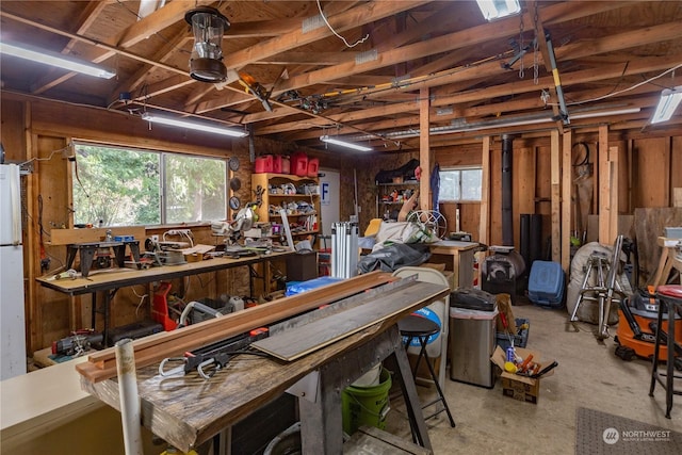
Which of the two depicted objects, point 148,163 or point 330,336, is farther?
point 148,163

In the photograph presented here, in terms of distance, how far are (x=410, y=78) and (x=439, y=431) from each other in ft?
9.76

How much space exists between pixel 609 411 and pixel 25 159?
18.3 ft

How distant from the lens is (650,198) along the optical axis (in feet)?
18.8

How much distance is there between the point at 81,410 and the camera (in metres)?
1.22

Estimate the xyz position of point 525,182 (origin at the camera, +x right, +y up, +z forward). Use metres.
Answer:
(3.33, 0.81, 6.58)

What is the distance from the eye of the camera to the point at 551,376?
319 centimetres

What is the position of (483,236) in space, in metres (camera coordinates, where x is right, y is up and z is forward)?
(2.44, -0.15, 6.26)

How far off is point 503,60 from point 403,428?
2.94 metres

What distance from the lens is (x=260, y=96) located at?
11.0 ft

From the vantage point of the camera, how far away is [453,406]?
2.72 m

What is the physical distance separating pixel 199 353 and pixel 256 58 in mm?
2308

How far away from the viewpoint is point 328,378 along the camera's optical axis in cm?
128

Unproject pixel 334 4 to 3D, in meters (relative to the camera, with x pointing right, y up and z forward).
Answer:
(-0.04, 1.39, 2.29)

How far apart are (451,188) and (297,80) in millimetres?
4724

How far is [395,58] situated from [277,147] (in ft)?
13.4

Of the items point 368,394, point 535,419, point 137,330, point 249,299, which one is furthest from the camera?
point 249,299

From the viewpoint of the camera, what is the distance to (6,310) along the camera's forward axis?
2.95 meters

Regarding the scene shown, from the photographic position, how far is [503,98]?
488 centimetres

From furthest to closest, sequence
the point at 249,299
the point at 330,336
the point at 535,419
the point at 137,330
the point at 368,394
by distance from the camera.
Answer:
the point at 249,299 > the point at 137,330 > the point at 535,419 > the point at 368,394 > the point at 330,336

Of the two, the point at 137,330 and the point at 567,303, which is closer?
the point at 137,330

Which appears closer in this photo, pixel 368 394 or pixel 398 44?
pixel 368 394

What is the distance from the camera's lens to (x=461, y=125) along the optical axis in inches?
213
